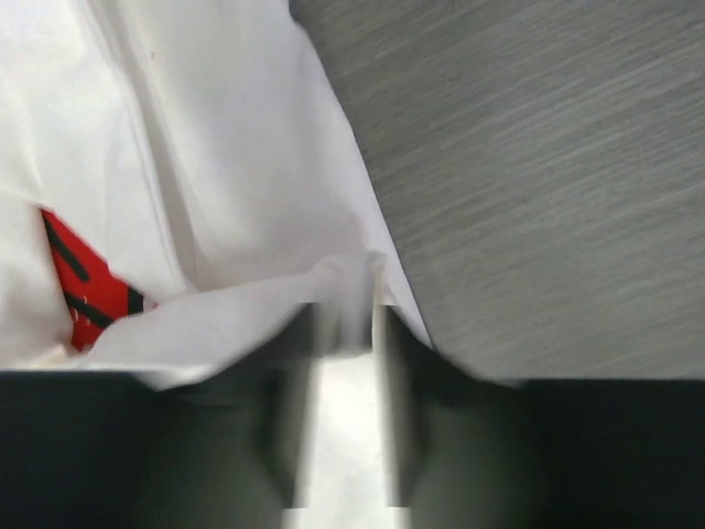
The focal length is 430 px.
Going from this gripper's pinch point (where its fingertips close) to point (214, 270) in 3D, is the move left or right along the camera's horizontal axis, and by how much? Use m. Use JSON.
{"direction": "left", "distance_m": 0.058}

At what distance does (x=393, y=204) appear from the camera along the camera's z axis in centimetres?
18.0

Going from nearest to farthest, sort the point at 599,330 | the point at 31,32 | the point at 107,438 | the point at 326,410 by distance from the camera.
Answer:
the point at 107,438 → the point at 31,32 → the point at 599,330 → the point at 326,410

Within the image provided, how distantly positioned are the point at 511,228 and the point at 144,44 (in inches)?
6.26

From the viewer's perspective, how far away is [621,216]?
17.7cm

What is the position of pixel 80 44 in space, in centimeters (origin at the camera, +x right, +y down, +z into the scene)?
(-9.8, -7.9, 15.3)

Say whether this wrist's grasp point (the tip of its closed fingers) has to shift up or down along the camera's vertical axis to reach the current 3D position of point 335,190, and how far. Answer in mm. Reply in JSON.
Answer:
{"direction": "up", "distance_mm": 48}

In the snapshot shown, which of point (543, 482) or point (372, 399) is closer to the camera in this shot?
point (543, 482)

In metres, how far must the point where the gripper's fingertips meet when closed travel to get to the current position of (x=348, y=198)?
0.051

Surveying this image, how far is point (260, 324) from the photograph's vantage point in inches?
6.53

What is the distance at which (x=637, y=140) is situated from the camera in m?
0.165

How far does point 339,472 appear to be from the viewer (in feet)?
0.791

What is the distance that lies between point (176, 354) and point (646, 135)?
0.660ft

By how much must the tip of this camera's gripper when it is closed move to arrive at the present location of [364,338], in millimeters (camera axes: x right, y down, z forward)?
(6, 9, 7)

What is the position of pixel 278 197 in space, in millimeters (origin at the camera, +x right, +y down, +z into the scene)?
(-31, -27, 175)

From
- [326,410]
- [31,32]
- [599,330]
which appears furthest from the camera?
[326,410]

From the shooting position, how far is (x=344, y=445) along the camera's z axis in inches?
9.12

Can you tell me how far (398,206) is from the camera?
18.0 cm

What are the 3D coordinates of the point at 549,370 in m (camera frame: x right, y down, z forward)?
(0.094, 0.052, 0.208)

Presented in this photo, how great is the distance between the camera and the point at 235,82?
163mm

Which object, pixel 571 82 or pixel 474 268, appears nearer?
pixel 571 82

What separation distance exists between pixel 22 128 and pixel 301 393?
6.00 inches

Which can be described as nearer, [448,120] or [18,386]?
[18,386]

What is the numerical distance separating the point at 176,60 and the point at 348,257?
9.9 centimetres

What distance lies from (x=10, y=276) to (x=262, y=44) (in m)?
0.149

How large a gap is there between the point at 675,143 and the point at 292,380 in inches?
6.68

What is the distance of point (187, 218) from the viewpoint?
7.09 inches
